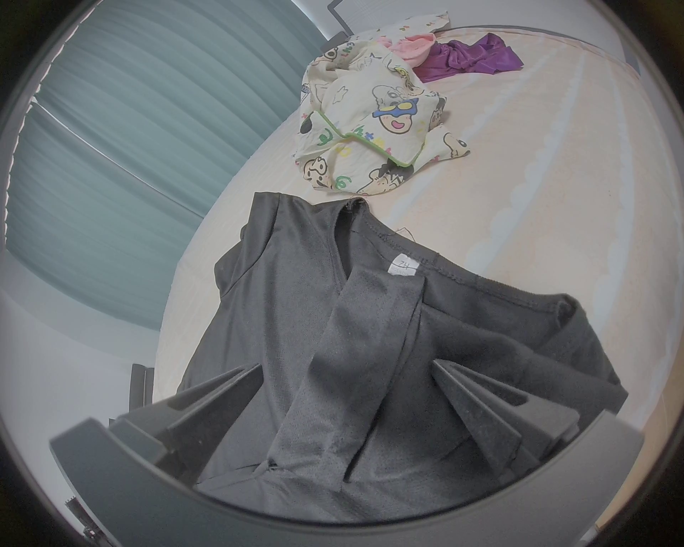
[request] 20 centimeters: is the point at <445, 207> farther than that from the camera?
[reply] No
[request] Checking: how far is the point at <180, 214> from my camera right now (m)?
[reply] 1.157 meters
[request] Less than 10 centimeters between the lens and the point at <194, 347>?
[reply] No
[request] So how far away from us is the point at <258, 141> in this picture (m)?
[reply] 1.139 meters
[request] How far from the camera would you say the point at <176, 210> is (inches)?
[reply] 44.1 inches
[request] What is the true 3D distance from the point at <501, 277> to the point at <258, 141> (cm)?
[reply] 161.8 centimeters
